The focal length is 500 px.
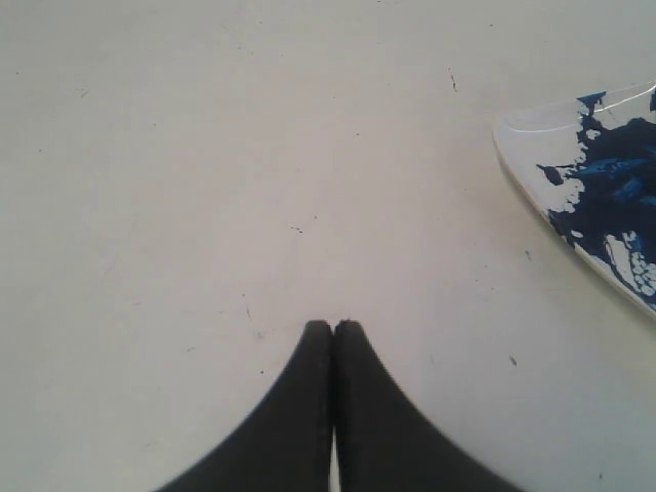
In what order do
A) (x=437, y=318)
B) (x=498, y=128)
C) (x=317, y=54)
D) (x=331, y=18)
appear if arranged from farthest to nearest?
(x=331, y=18) → (x=317, y=54) → (x=498, y=128) → (x=437, y=318)

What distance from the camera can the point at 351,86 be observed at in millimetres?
435

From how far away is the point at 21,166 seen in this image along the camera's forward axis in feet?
1.149

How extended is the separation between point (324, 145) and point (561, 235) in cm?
17.2

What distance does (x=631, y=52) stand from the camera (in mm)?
489

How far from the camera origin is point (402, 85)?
43.8 centimetres

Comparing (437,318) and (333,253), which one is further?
(333,253)

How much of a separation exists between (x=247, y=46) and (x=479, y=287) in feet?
1.071

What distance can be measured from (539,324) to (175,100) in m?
0.316

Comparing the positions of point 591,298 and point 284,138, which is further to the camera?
point 284,138

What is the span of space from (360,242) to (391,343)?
0.229 ft

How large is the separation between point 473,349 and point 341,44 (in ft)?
1.100

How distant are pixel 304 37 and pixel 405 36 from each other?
3.91 inches

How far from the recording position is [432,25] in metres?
0.521

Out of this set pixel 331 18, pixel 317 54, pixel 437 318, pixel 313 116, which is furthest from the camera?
pixel 331 18

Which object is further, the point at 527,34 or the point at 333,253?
the point at 527,34

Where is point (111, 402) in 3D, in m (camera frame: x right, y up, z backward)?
(-0.100, -0.084, -0.238)

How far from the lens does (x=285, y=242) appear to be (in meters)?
0.306

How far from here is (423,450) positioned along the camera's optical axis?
68 millimetres

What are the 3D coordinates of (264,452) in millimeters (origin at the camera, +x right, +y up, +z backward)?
(-8, -30, -67)

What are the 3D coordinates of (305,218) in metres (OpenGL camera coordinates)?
(-0.013, 0.003, -0.320)

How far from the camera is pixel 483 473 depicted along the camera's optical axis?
0.209ft

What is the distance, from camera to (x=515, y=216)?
326 millimetres
